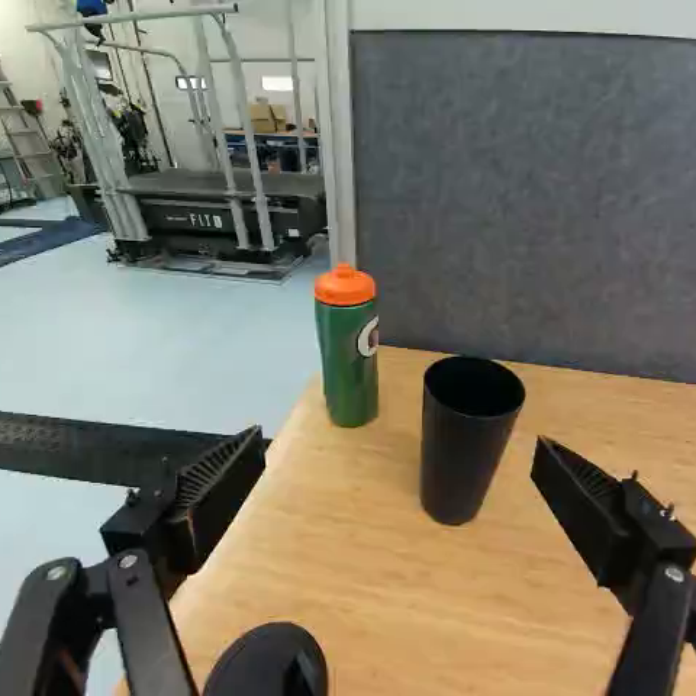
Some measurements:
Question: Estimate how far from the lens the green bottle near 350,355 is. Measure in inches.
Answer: 16.3 in

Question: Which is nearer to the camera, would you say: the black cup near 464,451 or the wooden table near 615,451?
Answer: the black cup

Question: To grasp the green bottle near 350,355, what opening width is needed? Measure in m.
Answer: 0.070 m

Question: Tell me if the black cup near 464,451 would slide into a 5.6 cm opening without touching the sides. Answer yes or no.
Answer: no

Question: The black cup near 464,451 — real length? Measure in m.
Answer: 0.174 m

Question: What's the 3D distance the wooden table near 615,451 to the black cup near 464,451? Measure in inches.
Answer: 11.5 in

